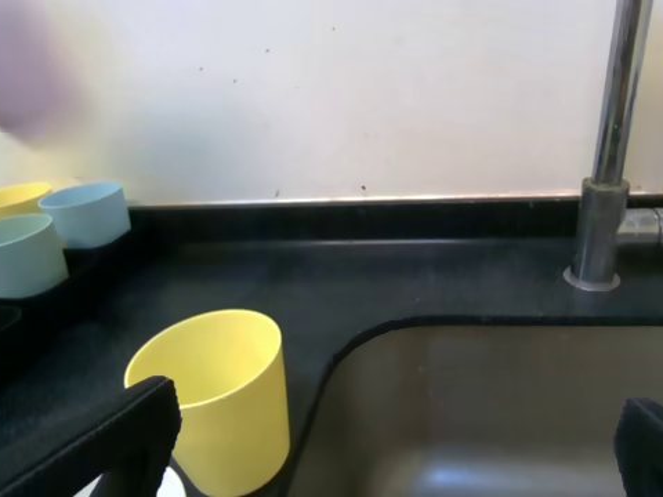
Query: Project the fingertip-to-green cup near (13, 256) vector onto the approach axis: how long is it?
Result: 254 mm
Query: can u tell if the green cup near (13, 256) is left or right of gripper
Result: Left
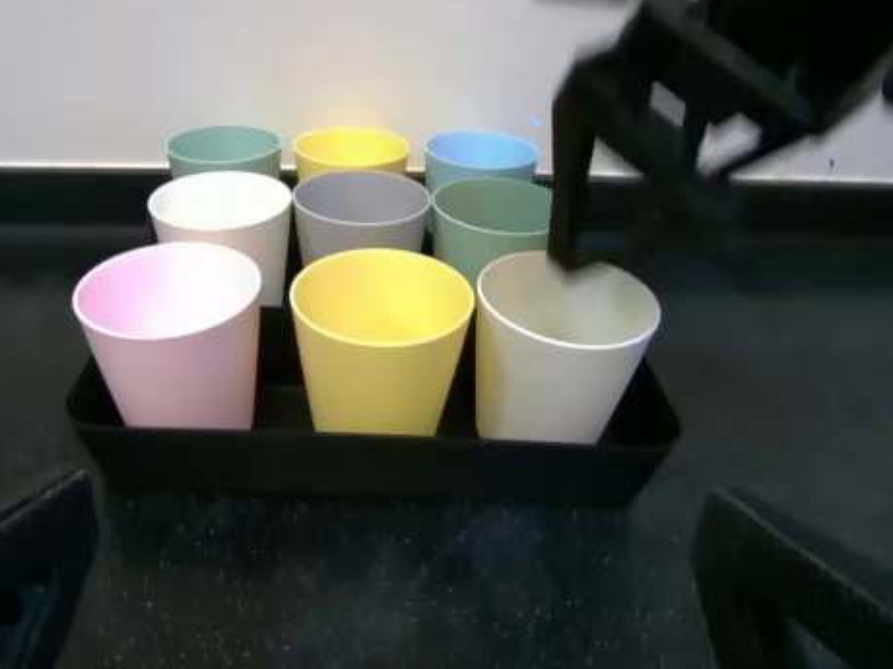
Query: Project the fingertip-to-black tray near (358, 454) vector onto the approach axis: how long is it?
Result: 137 mm
Query: can u tell if the black tray near (358, 454) is left or right of gripper
Result: Left
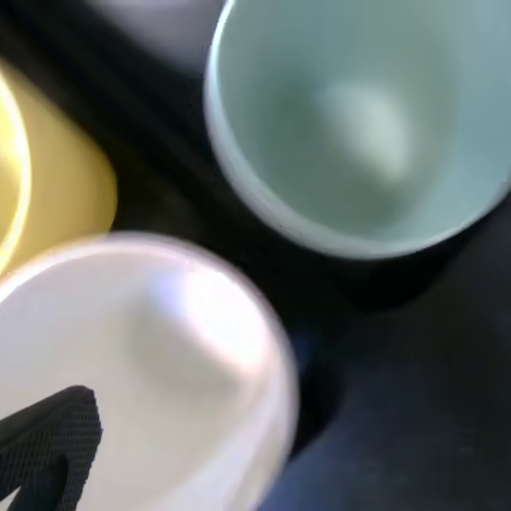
Query: Project the fingertip-to-pale green cup near (366, 128) vector onto the approach axis: how long is it?
Result: 121 mm
Query: can u tell if the pale green cup near (366, 128) is left or right of gripper
Result: Right
